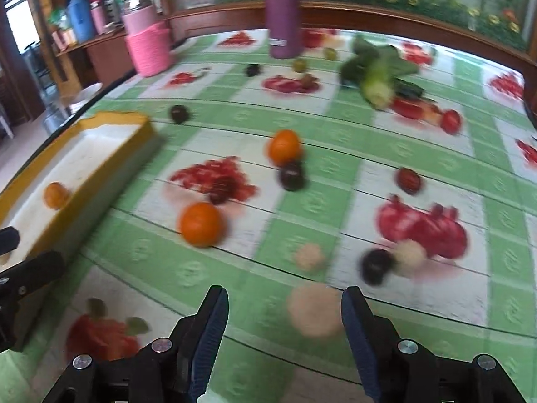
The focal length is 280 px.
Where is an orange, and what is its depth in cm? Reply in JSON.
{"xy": [201, 223], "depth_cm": 19.9}
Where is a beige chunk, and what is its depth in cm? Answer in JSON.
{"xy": [312, 305], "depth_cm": 15.7}
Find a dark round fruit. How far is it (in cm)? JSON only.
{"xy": [378, 262], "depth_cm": 17.9}
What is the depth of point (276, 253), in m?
0.21
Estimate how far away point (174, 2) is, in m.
1.06
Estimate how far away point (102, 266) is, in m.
0.21
